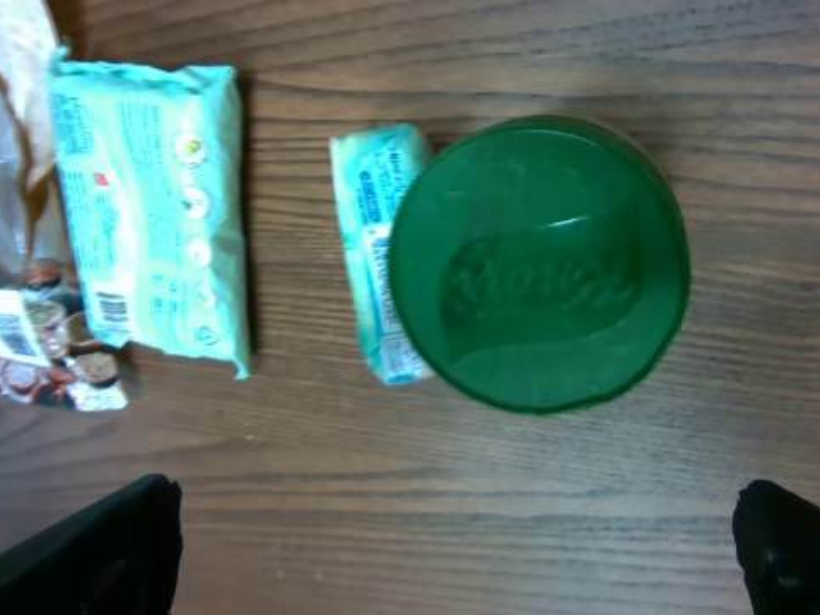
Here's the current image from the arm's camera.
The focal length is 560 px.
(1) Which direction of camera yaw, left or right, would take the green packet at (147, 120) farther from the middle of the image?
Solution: right
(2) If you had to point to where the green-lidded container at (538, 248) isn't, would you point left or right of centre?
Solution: left
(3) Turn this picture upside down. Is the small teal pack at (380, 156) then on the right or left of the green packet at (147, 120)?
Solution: left
